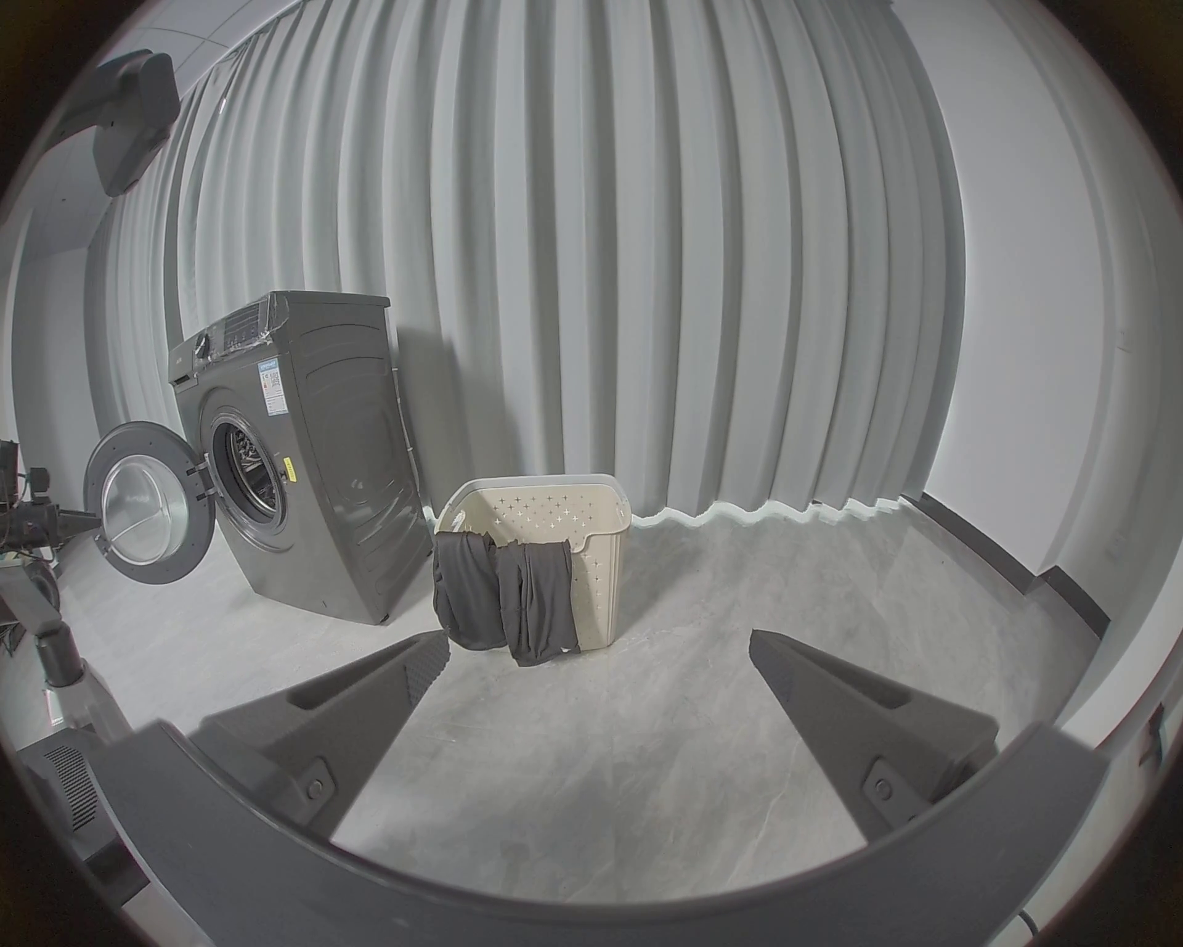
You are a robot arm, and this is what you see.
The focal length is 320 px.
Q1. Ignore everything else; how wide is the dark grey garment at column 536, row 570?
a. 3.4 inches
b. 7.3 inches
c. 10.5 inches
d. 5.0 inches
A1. d

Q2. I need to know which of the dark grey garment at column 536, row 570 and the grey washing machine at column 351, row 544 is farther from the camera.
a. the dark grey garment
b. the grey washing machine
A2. b

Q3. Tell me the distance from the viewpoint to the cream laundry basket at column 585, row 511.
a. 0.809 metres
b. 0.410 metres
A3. a

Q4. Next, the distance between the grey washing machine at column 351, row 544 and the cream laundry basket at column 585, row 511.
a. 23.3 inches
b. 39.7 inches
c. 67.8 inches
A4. a

